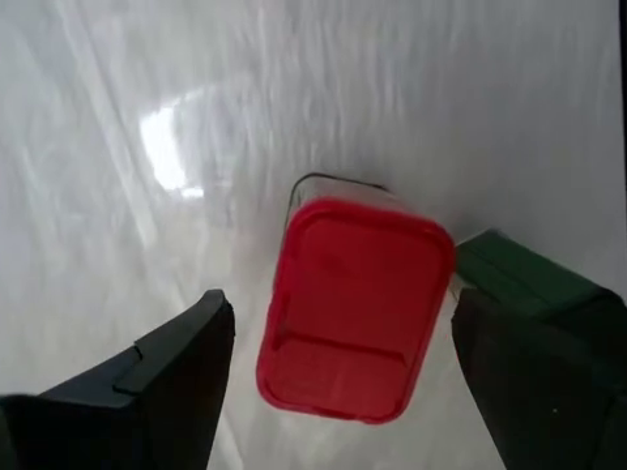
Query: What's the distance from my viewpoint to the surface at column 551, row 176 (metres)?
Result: about 0.218 m
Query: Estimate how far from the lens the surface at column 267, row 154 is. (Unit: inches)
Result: about 7.8 in
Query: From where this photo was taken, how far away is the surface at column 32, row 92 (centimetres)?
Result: about 18.2 cm
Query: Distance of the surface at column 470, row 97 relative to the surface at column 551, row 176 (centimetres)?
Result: about 6.0 cm
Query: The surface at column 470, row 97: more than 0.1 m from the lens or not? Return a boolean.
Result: true
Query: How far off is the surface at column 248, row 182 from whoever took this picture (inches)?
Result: about 7.9 in
